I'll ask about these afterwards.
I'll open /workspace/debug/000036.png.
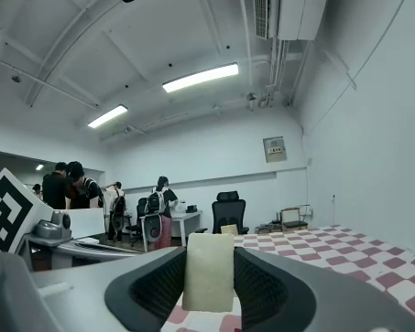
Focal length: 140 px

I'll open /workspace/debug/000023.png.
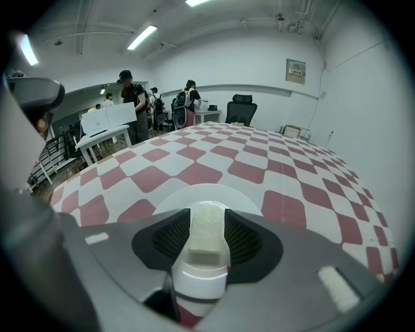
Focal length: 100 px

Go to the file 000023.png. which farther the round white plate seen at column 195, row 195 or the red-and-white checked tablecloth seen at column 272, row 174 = red-and-white checked tablecloth
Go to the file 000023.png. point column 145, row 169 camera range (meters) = 0.22
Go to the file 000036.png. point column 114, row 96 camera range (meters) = 2.74
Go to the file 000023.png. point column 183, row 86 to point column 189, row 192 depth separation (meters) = 2.59
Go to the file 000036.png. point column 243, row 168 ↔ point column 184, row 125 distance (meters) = 1.87
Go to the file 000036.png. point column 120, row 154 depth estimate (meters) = 4.21
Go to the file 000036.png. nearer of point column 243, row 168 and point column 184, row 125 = point column 243, row 168
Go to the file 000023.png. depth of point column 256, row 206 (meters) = 0.13
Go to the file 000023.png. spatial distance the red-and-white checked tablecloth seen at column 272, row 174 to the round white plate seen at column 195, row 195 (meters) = 0.19
